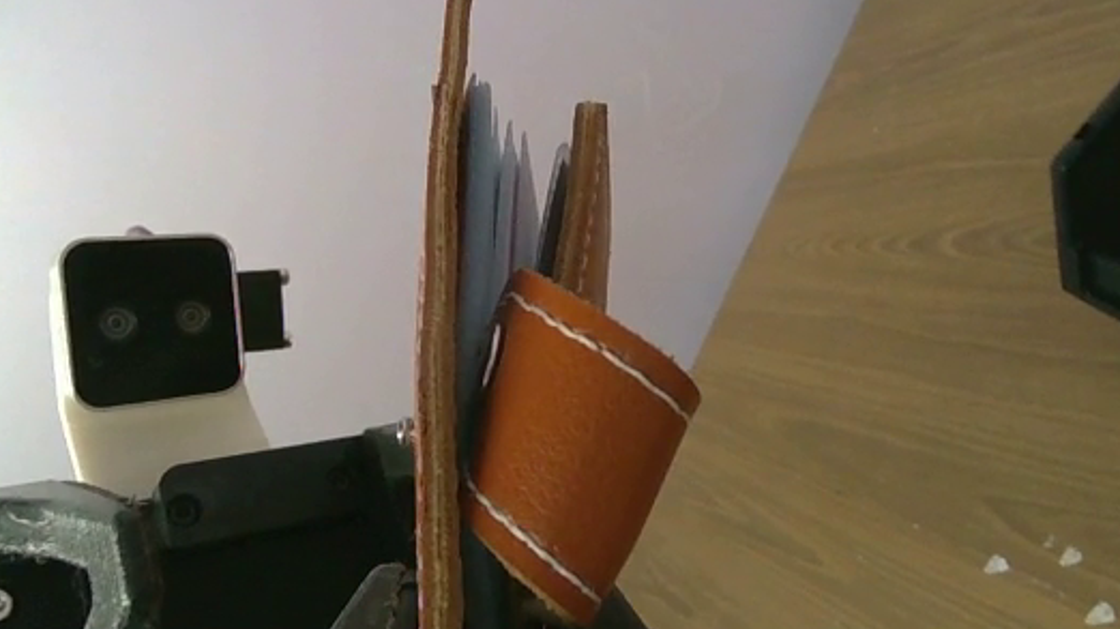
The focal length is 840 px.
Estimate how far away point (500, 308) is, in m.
0.083
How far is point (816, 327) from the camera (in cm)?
58.9
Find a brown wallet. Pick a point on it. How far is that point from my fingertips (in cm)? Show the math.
Where the fingertips would meet: pixel (485, 610), depth ≈ 9.6 cm
Brown wallet: pixel (586, 408), depth ≈ 7.4 cm
Ahead = object depth - fingertip depth = 7.4 - 9.6 = -2.2 cm
Right of the fingertips ≈ 0.9 cm
Down from the fingertips ≈ -2.5 cm
Total distance = √(ahead² + right² + down²) = √((-2.2)² + 0.9² + (-2.5)²) = 3.4 cm
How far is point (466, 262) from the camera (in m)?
0.087
